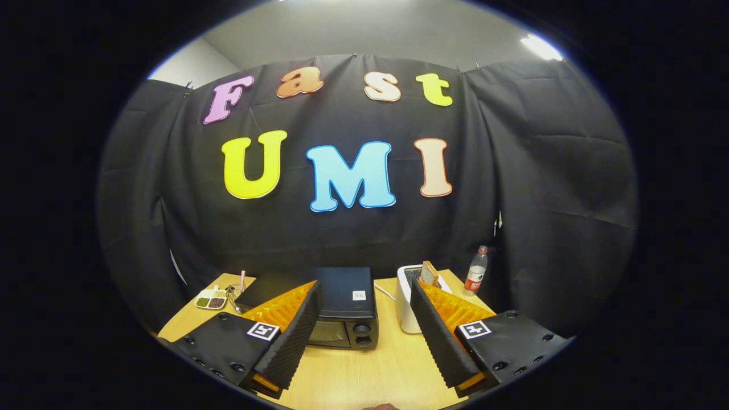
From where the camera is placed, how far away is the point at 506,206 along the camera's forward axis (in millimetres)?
802

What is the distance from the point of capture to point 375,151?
31.85 inches

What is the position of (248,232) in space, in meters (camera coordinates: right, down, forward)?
(-0.588, 0.138, 0.737)

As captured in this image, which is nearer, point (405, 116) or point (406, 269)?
point (406, 269)

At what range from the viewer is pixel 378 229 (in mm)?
845

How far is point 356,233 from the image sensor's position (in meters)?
0.830

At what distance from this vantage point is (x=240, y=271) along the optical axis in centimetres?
74.0

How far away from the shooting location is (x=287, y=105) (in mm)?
716

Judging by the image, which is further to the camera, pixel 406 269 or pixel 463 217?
pixel 463 217

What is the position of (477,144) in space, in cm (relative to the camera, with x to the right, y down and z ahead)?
(59.8, -40.3, 83.0)

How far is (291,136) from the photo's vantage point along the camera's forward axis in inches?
29.15

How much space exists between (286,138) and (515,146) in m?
1.199

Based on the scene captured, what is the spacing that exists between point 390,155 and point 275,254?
2.536 ft

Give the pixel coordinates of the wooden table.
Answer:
(364, 370)

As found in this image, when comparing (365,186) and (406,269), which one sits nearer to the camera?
(406,269)

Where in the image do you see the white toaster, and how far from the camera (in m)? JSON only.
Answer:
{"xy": [405, 301], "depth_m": 0.436}

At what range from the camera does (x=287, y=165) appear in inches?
29.55

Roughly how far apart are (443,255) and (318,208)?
0.709m

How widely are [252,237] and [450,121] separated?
4.114 ft
